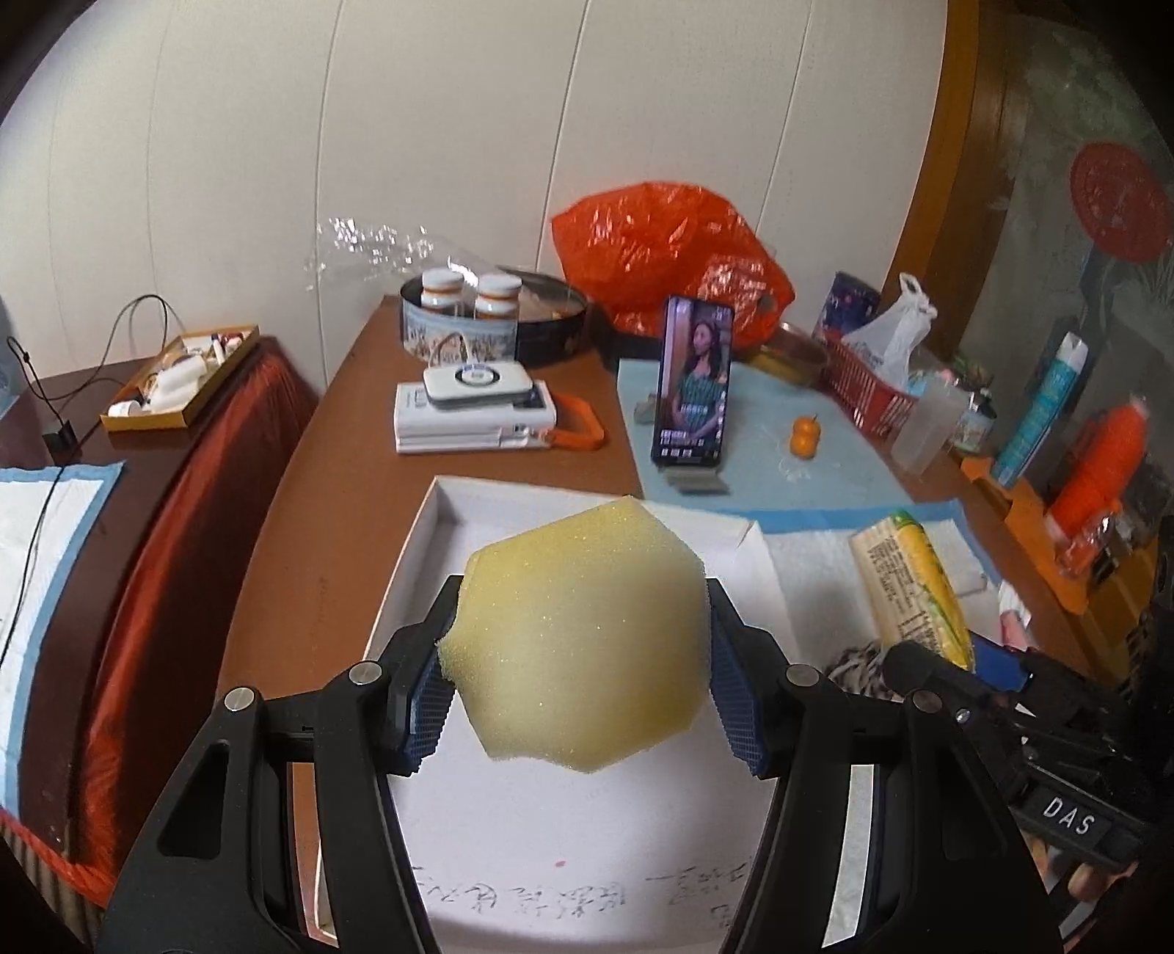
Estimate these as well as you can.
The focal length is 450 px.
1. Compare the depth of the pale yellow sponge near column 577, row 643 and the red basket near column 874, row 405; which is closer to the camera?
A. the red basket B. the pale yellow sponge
B
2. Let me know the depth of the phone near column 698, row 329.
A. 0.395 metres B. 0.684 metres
A
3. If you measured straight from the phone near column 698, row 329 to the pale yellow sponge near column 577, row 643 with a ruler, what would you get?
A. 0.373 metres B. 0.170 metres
A
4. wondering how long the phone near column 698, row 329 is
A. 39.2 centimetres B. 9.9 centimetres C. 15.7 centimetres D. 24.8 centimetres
C
